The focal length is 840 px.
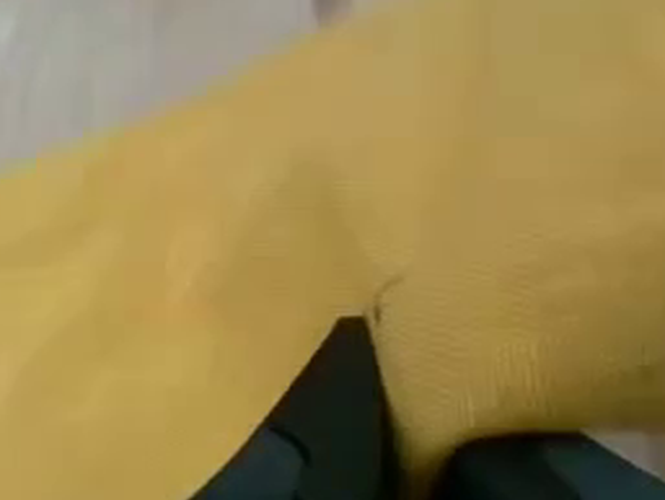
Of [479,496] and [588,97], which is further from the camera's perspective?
[588,97]

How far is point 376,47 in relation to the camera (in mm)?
191

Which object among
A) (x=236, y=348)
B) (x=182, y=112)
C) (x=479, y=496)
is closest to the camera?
(x=479, y=496)

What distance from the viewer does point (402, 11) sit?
7.80 inches

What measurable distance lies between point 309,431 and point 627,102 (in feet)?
0.363

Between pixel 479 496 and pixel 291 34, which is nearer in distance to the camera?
pixel 479 496

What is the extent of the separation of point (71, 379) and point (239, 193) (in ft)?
0.162

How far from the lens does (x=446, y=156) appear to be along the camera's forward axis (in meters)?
0.158

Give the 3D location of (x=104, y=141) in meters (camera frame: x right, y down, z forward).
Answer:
(-0.056, -0.027, 0.202)

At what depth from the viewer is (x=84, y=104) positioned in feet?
0.716

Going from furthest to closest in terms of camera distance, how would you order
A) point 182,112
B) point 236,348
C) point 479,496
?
point 182,112
point 236,348
point 479,496

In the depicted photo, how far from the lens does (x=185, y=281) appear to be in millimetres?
164

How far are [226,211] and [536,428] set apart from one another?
0.106 m

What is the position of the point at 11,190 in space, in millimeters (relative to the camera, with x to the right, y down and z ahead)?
(-78, -14, 199)

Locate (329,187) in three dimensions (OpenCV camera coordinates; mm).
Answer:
(-1, -12, 163)

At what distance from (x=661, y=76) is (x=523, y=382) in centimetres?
10.1

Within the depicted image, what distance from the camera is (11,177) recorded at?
0.203 meters

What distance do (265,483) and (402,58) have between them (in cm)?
13.6

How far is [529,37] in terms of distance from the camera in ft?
0.578

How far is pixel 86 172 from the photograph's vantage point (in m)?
0.194

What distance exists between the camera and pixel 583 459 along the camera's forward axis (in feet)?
0.228

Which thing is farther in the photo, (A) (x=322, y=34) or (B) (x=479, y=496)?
(A) (x=322, y=34)

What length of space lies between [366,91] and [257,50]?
0.143 feet
